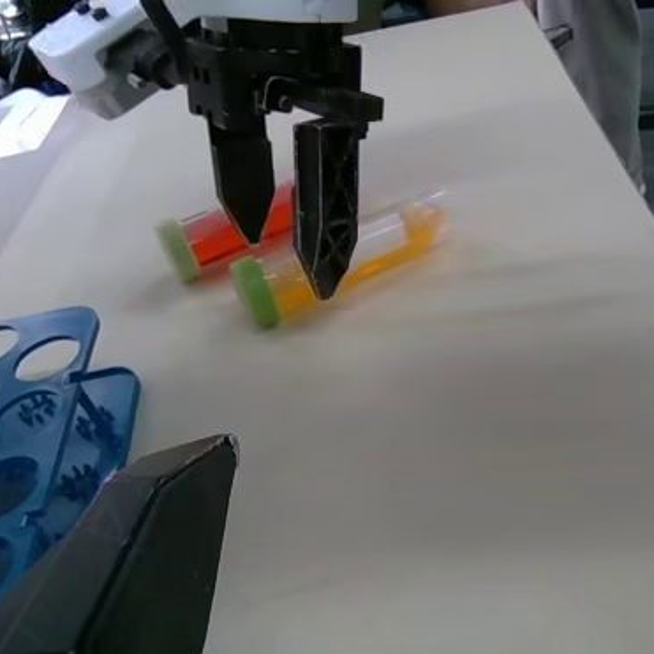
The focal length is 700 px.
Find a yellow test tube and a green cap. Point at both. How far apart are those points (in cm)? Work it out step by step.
Yellow test tube: pixel (397, 237), depth ≈ 35.4 cm
Green cap: pixel (247, 272), depth ≈ 33.4 cm
Offset in the image plane ≈ 7.5 cm
Depth offset = 35.4 − 33.4 = 2.0 cm
Total distance = √(offset in the image plane² + depth offset²) = √(7.5² + 2.0²) = 7.8 cm
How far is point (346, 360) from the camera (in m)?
0.323
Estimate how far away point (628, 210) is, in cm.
36.8
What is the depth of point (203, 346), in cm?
35.0
